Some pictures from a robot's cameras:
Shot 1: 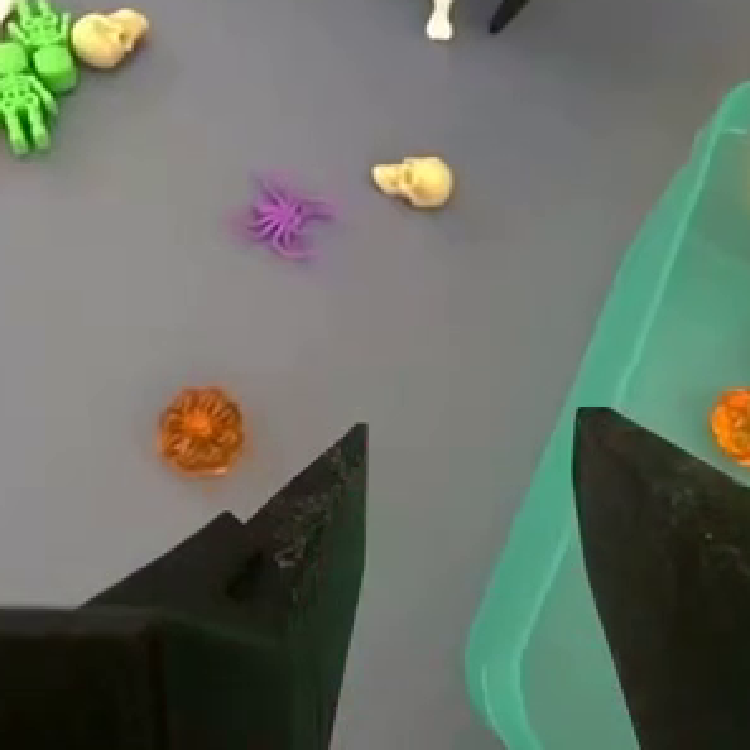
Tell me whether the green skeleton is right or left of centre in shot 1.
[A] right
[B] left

B

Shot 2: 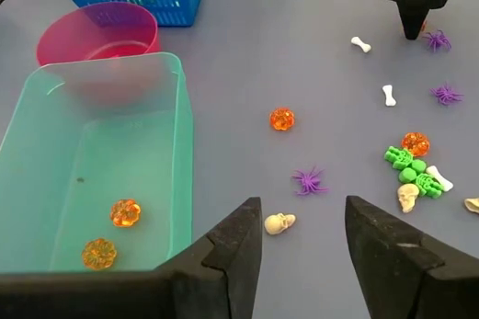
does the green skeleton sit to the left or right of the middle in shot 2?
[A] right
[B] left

A

